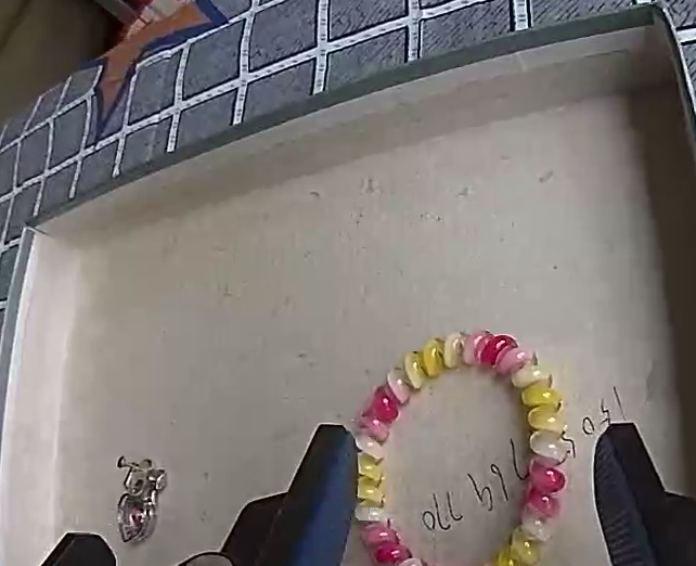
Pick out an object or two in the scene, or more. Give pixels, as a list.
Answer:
- pink-yellow bead bracelet (464,466)

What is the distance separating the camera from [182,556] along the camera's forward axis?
0.738ft

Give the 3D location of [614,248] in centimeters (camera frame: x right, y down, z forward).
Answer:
(7.2, -0.9, 17.0)

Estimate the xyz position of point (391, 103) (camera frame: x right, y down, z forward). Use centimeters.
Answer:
(1.3, -5.6, 20.3)

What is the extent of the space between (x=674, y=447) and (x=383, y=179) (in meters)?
0.128

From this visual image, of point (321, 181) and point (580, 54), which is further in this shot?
point (321, 181)

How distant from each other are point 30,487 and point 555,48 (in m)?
0.283

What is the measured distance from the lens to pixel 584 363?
165 mm

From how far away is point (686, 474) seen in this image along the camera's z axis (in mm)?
141

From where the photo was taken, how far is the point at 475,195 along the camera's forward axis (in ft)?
0.658

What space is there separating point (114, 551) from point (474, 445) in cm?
16.5

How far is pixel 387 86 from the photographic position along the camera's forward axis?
0.197 meters

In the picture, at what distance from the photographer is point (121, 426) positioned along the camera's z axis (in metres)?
0.266

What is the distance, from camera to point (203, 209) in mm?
272

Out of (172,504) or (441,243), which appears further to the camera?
(172,504)

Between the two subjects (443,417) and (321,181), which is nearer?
(443,417)

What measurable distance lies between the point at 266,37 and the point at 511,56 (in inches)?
5.76

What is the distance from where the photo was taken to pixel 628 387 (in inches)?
6.17
